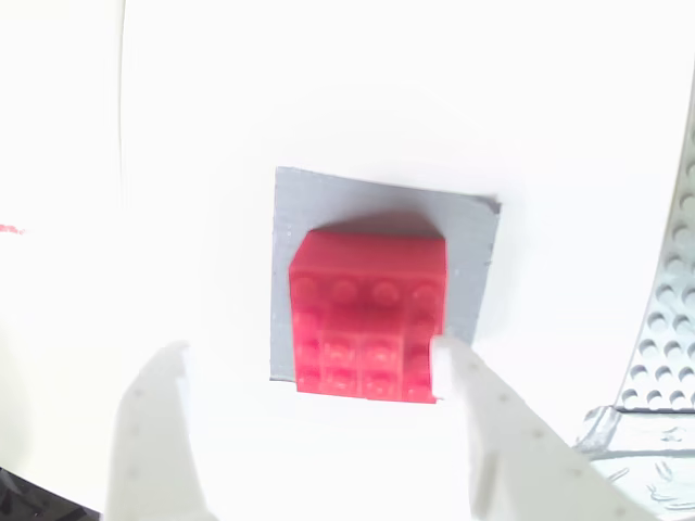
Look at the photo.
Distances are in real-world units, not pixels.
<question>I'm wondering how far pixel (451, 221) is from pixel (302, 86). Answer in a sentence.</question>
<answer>The actual distance between pixel (302, 86) and pixel (451, 221) is close to 5.2 centimetres.</answer>
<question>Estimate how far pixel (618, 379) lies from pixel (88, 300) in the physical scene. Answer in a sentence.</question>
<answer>Between pixel (88, 300) and pixel (618, 379), the distance is 17.7 centimetres.</answer>
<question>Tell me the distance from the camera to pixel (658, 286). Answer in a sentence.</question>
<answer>The scene depth at pixel (658, 286) is 12.2 centimetres.</answer>
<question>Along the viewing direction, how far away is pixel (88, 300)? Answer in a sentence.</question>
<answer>Pixel (88, 300) has a depth from the camera of 14.5 centimetres.</answer>
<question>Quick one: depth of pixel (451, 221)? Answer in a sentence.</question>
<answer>The camera sees pixel (451, 221) at a depth of 12.4 centimetres.</answer>
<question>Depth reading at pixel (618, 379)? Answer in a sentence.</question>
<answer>The scene depth at pixel (618, 379) is 13.2 centimetres.</answer>
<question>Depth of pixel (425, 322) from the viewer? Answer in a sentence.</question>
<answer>The camera's distance to pixel (425, 322) comes out to 11.0 centimetres.</answer>
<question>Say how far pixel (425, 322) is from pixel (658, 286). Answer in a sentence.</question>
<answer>The real-world distance between pixel (425, 322) and pixel (658, 286) is approximately 7.0 centimetres.</answer>
